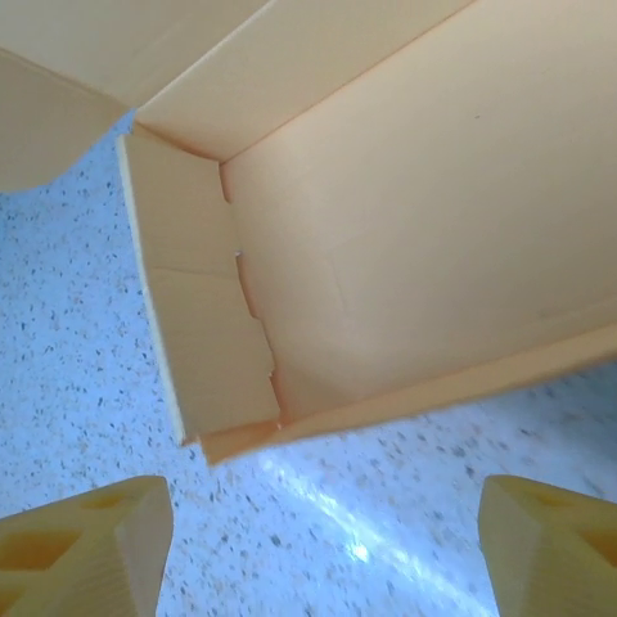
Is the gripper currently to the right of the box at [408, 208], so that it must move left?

no

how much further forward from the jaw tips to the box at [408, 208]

8.2cm forward.

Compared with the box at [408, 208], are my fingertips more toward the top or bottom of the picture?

Bottom.

